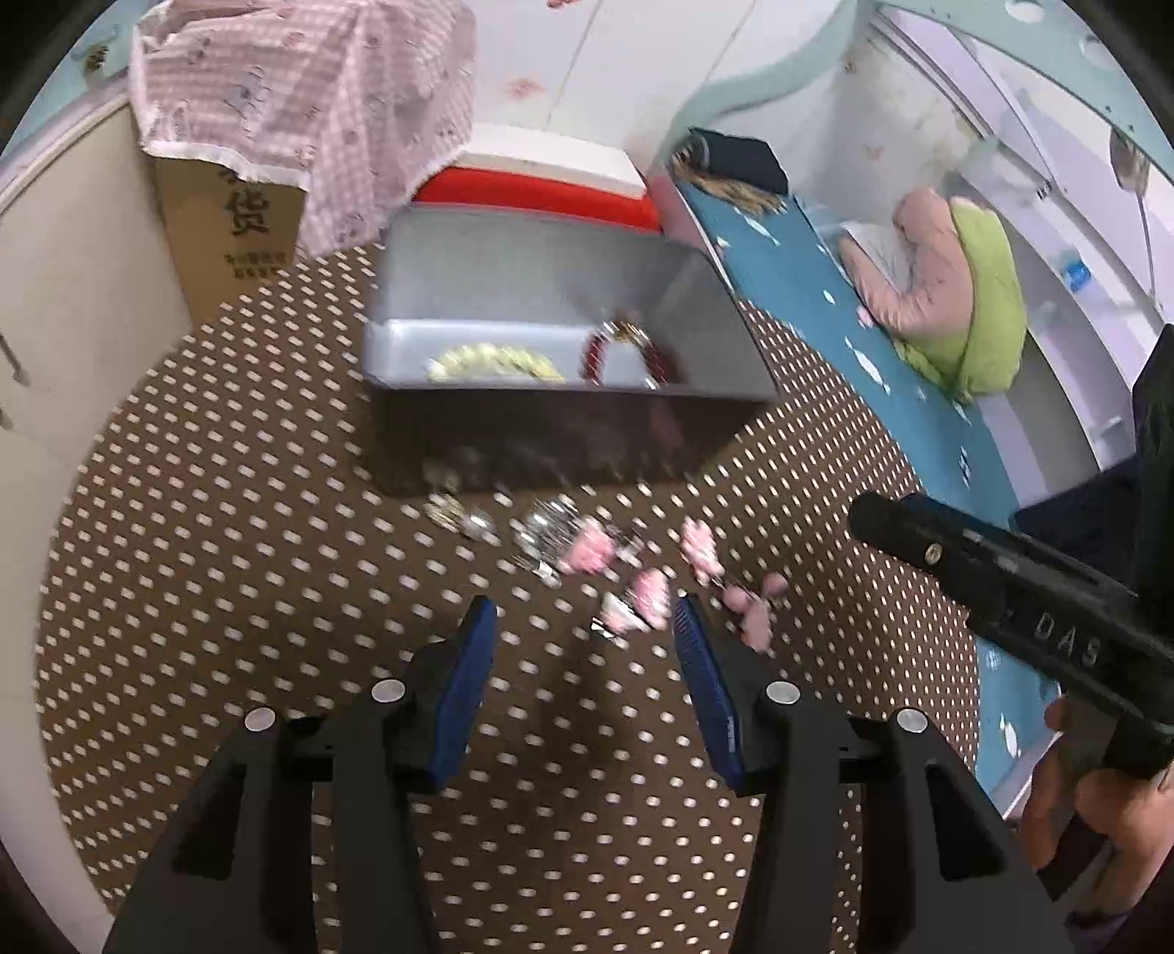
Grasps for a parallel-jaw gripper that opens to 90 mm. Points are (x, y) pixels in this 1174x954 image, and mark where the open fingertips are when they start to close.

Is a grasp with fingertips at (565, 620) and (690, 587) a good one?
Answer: Yes

